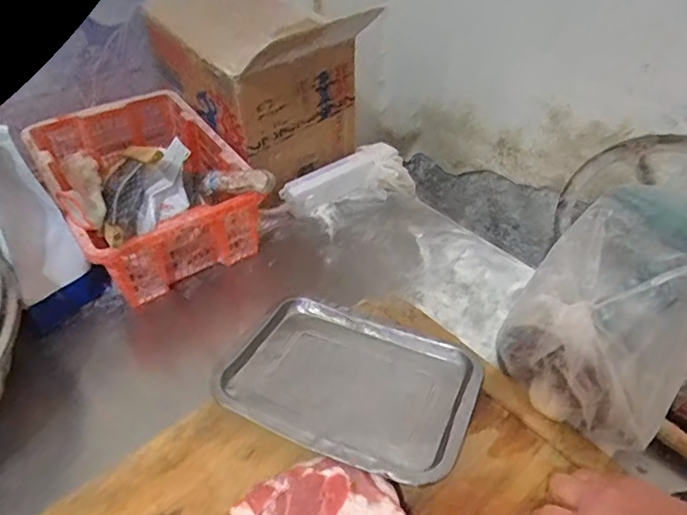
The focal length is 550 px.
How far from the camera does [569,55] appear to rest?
0.817 metres

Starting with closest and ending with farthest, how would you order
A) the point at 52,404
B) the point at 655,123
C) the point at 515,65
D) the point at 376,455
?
the point at 376,455
the point at 52,404
the point at 655,123
the point at 515,65

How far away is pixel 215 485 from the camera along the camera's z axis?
1.704ft

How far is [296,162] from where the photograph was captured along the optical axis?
934 mm

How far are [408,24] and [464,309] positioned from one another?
0.637 meters

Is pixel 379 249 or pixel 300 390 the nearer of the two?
pixel 300 390

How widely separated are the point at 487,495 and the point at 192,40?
75.1 cm

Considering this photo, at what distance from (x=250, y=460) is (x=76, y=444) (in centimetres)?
34.5

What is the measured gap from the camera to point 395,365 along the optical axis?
62.1cm

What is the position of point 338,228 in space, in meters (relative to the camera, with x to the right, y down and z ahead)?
(-0.007, -0.048, 0.892)

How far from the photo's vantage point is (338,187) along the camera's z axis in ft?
3.140

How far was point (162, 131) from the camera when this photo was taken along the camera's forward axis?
1009mm

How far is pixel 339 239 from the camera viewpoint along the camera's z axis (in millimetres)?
881

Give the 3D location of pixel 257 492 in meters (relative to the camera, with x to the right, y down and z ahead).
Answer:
(-0.075, 0.204, 0.479)

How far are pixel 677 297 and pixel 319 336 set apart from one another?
1.270 feet

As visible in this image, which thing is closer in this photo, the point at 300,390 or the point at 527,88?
the point at 300,390

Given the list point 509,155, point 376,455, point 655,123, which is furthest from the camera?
point 509,155

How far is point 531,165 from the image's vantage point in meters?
1.048

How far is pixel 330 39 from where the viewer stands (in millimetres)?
795

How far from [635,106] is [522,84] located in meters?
0.201

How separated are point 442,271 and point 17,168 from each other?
1.903 feet

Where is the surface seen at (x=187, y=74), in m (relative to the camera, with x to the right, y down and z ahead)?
(-0.255, -0.300, 0.910)

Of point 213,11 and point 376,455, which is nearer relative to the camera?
point 376,455
